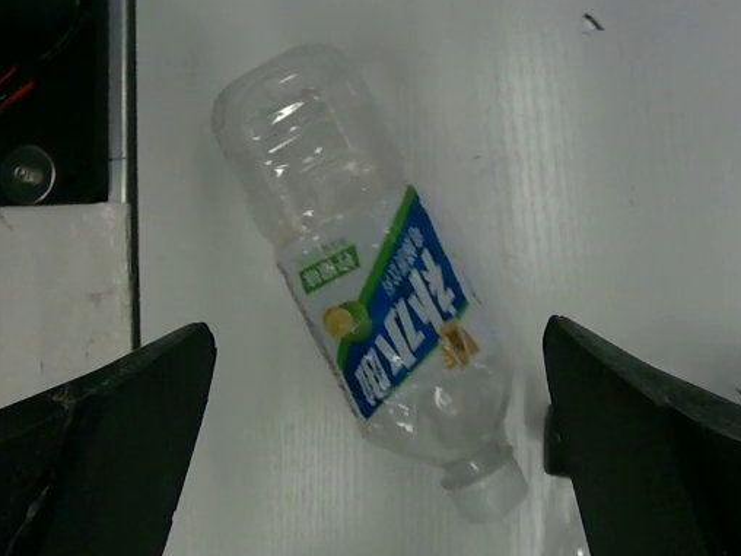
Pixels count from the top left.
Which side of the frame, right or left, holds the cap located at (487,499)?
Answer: right
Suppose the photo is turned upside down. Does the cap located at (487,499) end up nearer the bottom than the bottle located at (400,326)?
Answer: no
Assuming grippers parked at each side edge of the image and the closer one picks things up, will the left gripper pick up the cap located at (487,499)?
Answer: no
